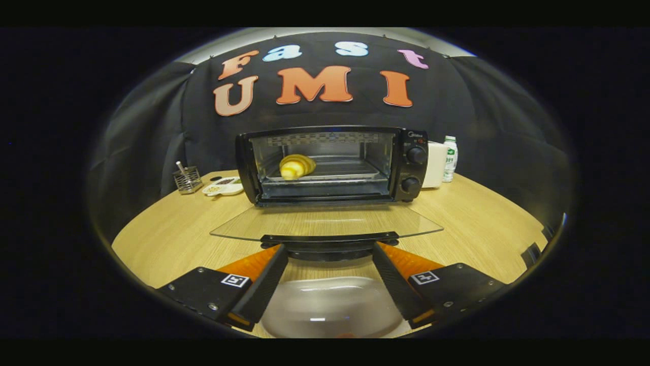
1. Which is farther from the spot the photo was taken from, the divided dish near (223, 187) or the white box near (435, 164)?
A) the divided dish
B) the white box
A
2. Could you work out the distance between the divided dish near (223, 187) and the surface at (327, 114)?
A) 50.3 inches
B) 23.5 inches
B
3. What distance is the surface at (327, 114) from the camera at?
A) 6.9 inches
B) 28.7 inches
C) 58.8 inches
D) 14.0 inches
B
4. I want the one farther from the camera, the surface at (462, 193) or the surface at (329, 217).
A) the surface at (462, 193)
B) the surface at (329, 217)
A
5. what depth is the surface at (383, 173) at
A) 21.2 inches
B) 13.4 inches
C) 8.5 inches
B
6. Of the two, the surface at (355, 109) and the surface at (310, 137), which one is farther back?
A) the surface at (310, 137)
B) the surface at (355, 109)
B
7. Tell me how far it is between the white box near (435, 164) and the surface at (329, 217).
A) 13.1 inches
B) 50.2 inches
C) 25.6 inches
A
8. how far the surface at (462, 193) from the surface at (310, 137)
A) 19.2 inches
B) 9.7 inches
C) 4.9 inches
A
